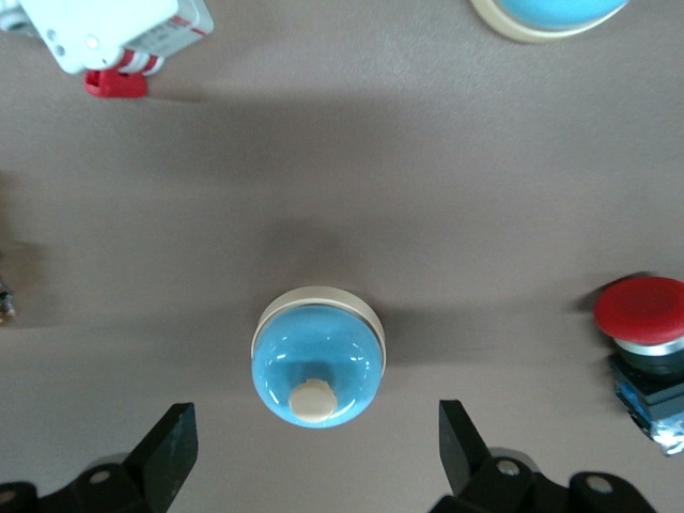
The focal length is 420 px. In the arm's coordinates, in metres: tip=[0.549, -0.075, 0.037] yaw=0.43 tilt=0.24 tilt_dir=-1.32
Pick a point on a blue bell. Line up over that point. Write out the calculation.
Blue bell: at (319, 370)
Going straight down, the gripper lands at: (317, 405)
Gap right in the image ≈ 0.001 m
Gap up in the image ≈ 0.011 m
Image right, in the arm's axes = (cos(yaw), sin(yaw)) = (cos(0.43), sin(0.43)) = (0.909, 0.417)
Image up, in the arm's axes = (-sin(yaw), cos(yaw)) = (-0.417, 0.909)
Move = gap right · image right + gap up · image up = 0.001 · (0.909, 0.417) + 0.011 · (-0.417, 0.909) = (-0.004, 0.010) m
New position = tip + move = (0.549, -0.075) + (-0.004, 0.010) = (0.545, -0.065) m
Distance to move = √((-0.004)² + 0.010²) = 0.011 m
Lined up already (within 0.02 m)? 0.011 < 0.02, so yes
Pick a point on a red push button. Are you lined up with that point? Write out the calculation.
Red push button: at (644, 342)
Going straight down, the gripper lands at: (317, 405)
Gap right in the image ≈ 0.132 m
Gap up in the image ≈ 0.023 m
Image right, in the arm's axes = (cos(yaw), sin(yaw)) = (cos(0.43), sin(0.43)) = (0.909, 0.417)
Image up, in the arm's axes = (-sin(yaw), cos(yaw)) = (-0.417, 0.909)
Move = gap right · image right + gap up · image up = 0.132 · (0.909, 0.417) + 0.023 · (-0.417, 0.909) = (0.110, 0.076) m
New position = tip + move = (0.549, -0.075) + (0.110, 0.076) = (0.659, 0.001) m
Distance to move = √(0.110² + 0.076²) = 0.134 m
Lined up (within 0.02 m)? 0.134 ≥ 0.02, so no
